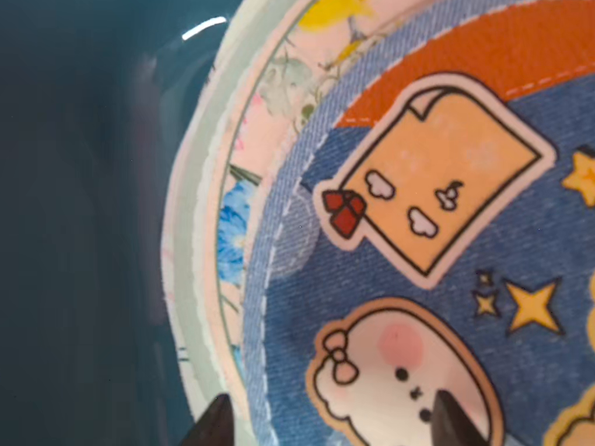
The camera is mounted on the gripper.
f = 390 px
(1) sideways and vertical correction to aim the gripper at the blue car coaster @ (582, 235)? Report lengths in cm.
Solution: right 5.9 / up 3.6
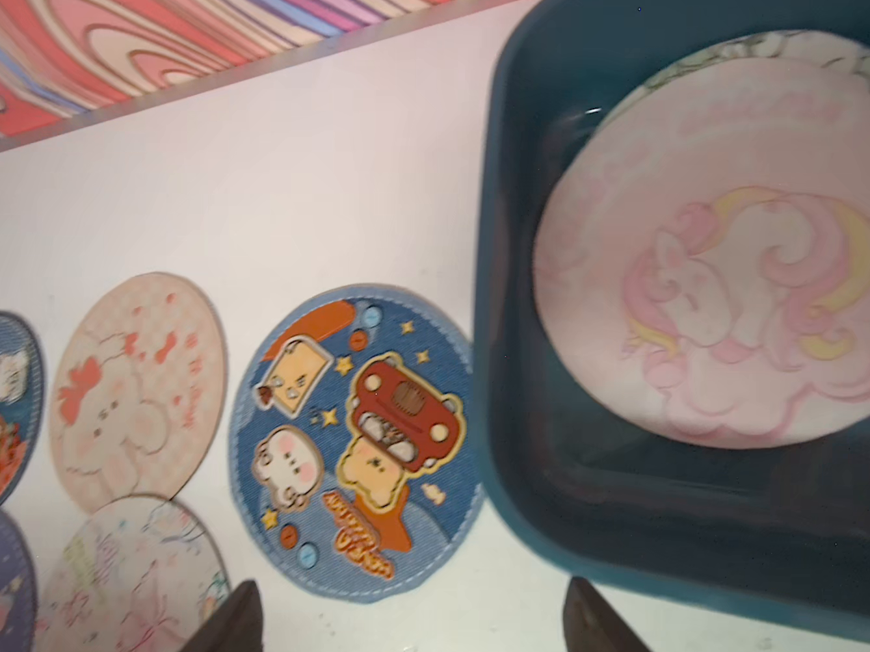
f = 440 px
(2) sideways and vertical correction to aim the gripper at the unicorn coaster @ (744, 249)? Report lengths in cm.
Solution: right 16.1 / up 3.4
